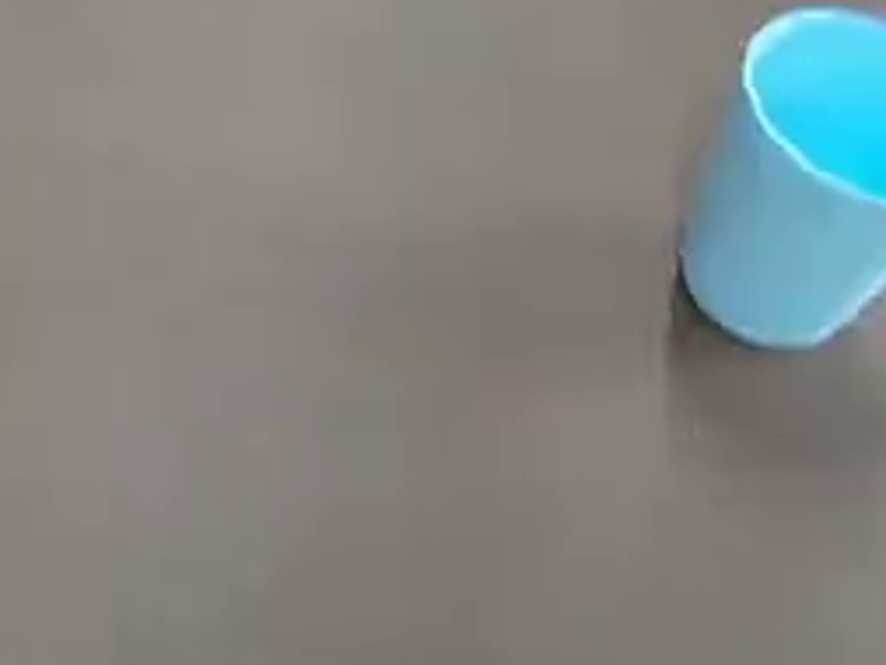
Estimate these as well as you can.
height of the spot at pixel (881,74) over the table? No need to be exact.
Its height is 8 centimeters.
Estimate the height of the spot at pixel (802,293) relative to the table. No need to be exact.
Its height is 4 centimeters.
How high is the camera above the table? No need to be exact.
The camera is at 33 centimeters.
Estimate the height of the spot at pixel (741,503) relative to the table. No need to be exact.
It's 0 centimeters up.
